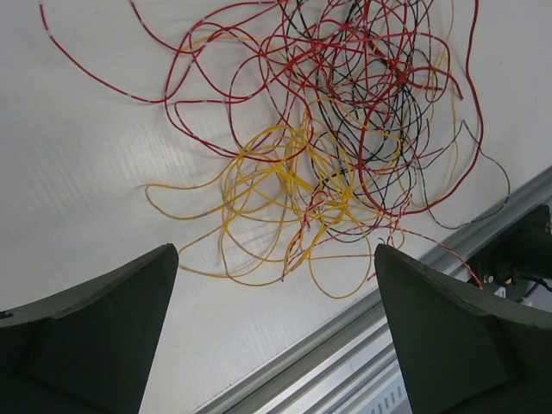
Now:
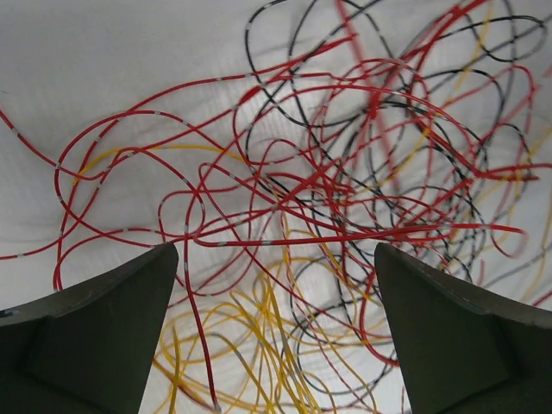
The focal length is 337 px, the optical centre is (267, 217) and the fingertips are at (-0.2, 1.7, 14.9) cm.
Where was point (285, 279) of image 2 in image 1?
[307, 144]
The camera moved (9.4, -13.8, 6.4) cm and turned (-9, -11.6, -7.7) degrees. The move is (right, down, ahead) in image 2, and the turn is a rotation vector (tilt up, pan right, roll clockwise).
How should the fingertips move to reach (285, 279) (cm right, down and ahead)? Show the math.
Same point in image 1: (307, 144)
Lens distortion: small
With the camera's turn undone = (307, 144) rotated by (9, 11.6, 7.7) degrees = (397, 92)
Shift in y = 92 - 279 = -187 px
Pixels from centre = 92 - 217 = -125 px
Depth = (focal length * move down - pixels from centre * move ahead) / shift = (337 * (-13.8) - (-125) * 6.4) / (-187) = (-4650.6 - (-800)) / (-187) = -3850.6 / (-187) = 20.6 cm
Right of the camera = (x - centre x) * depth / focal length = (285 - 267) * 20.6 / 337 = 1.1 cm
Down from the camera = (y - centre y) * depth / focal length = (279 - 217) * 20.6 / 337 = 3.8 cm
From the fingertips = (right, down, depth) - fingertips = (1.1, 3.8, 20.6) - (-0.2, 1.7, 14.9) = (1.3, 2.1, 5.7) cm
Is that point where the fingertips would close? no
